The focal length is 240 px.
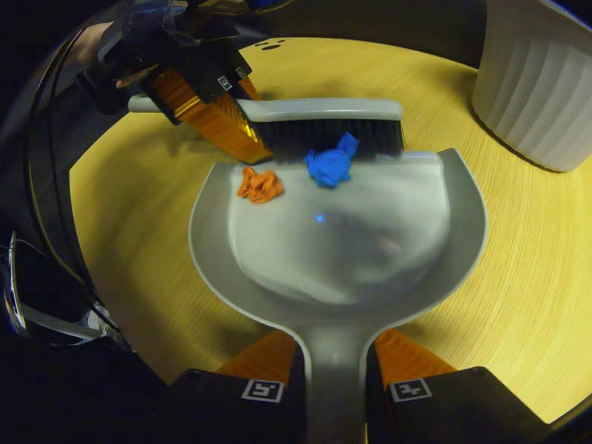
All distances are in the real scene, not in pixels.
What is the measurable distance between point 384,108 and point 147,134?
1.491ft

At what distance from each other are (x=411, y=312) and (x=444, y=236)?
7.6 centimetres

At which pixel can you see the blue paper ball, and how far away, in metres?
[330,164], 0.175 metres

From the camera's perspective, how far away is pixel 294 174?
0.201m

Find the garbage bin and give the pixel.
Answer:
(550, 96)

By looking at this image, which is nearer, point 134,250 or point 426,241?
point 426,241

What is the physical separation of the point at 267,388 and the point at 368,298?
0.328 ft

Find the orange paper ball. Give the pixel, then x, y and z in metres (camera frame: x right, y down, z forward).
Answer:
(259, 185), at (-0.031, -0.035, 0.198)

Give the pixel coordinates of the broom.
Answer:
(321, 126)

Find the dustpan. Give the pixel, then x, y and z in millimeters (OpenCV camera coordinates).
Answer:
[340,244], at (32, 18, 169)

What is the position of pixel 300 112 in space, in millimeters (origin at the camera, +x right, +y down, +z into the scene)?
(1, -92, 159)

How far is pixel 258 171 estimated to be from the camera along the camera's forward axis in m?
0.207

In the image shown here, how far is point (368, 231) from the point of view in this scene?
0.552 ft

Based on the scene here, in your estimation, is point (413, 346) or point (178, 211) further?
point (178, 211)

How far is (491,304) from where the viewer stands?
0.404ft

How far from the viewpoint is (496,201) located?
0.160 meters

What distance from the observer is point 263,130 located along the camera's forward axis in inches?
7.12

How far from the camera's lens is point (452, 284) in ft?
0.347

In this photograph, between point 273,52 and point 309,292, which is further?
point 273,52

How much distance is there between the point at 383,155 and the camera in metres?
0.178

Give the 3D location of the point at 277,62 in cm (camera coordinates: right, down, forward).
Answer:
(-6.0, -40.0, 41.3)

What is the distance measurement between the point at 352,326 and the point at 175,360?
178 mm
